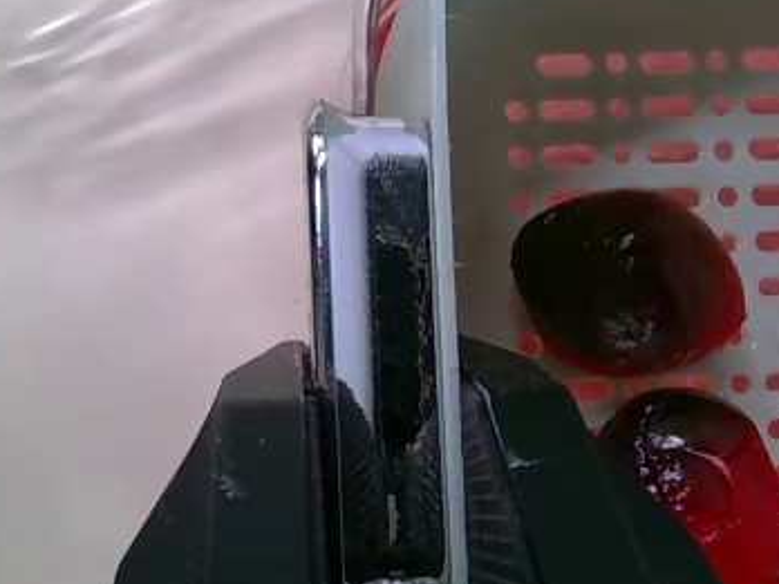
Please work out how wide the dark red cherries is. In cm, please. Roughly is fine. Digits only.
3
